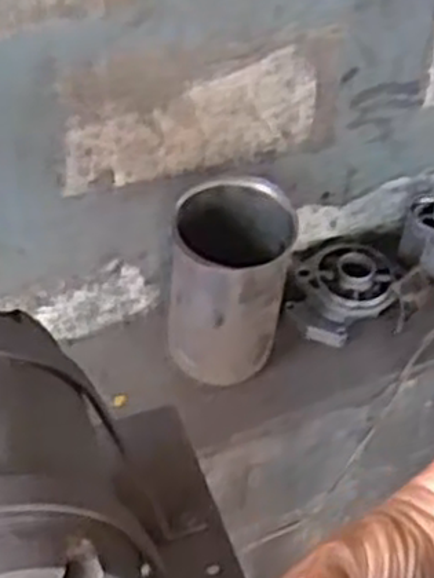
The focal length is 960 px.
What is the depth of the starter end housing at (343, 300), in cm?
113.6
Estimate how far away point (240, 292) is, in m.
0.942
